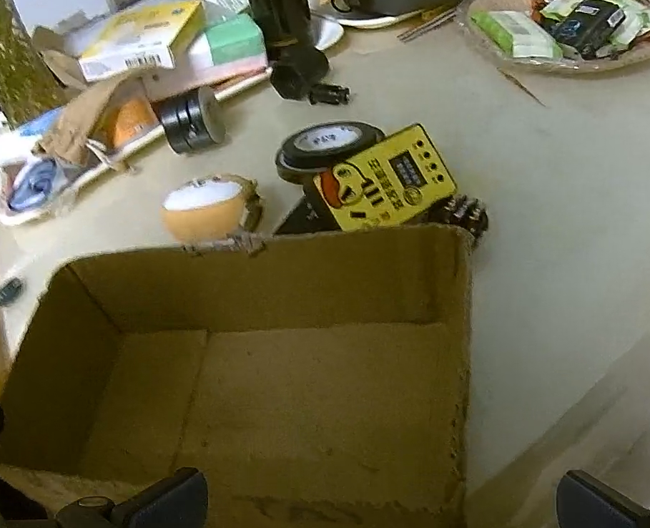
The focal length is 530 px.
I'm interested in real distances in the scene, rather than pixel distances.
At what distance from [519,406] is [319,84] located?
35.7 cm

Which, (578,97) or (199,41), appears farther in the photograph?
(199,41)

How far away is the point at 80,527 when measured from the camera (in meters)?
0.075

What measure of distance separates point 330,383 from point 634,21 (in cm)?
49.1

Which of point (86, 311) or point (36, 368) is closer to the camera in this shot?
point (36, 368)

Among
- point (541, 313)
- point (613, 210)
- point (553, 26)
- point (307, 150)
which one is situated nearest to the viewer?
point (541, 313)

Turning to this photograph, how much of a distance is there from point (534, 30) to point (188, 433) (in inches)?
18.68

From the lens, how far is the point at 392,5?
0.571 m

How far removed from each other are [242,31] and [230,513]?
502mm

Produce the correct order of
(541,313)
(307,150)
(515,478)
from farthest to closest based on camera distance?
1. (307,150)
2. (541,313)
3. (515,478)

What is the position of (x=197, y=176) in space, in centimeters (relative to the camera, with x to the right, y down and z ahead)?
(-11.4, -8.0, 46.8)

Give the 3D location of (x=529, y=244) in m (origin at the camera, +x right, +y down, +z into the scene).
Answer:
(0.132, -0.015, 0.332)

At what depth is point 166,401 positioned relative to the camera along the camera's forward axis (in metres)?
0.301

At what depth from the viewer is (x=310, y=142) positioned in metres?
0.422

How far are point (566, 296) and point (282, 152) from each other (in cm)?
23.3

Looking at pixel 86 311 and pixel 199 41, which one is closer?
pixel 86 311

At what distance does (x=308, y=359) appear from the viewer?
0.977 ft

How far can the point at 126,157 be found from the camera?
527 millimetres

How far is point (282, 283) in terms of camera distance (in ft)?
0.960

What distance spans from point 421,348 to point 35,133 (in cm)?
50.2

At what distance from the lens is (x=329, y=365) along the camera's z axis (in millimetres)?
292

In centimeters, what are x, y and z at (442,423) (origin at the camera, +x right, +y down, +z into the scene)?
(5.8, 7.9, 25.4)

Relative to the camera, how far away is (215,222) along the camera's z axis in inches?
14.40
